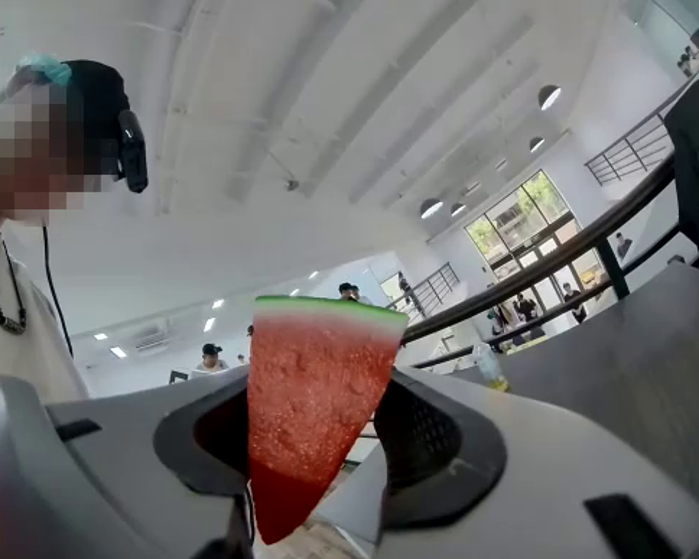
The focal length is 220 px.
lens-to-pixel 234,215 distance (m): 2.93
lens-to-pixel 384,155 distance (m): 4.18
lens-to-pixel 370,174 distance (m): 4.59
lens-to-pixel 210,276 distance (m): 2.37
